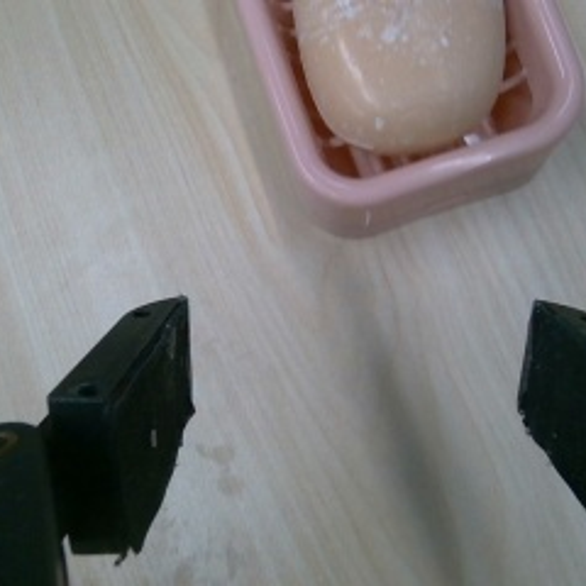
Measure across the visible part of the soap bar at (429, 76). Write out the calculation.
Real size ≈ 5.2 cm
Edges: (306, 76), (501, 76)
Apparent size = 501 - 306 = 195 px
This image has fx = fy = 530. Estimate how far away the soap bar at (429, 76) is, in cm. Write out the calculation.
Depth = focal length * real size / apparent size = 530 * 5.2 / 195 = 14.1 cm
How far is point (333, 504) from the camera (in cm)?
16.7
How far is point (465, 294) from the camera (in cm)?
17.1
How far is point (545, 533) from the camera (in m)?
0.161
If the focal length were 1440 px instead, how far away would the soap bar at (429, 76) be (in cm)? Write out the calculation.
Depth = focal length * real size / apparent size = 1440 * 5.2 / 195 = 38.4 cm
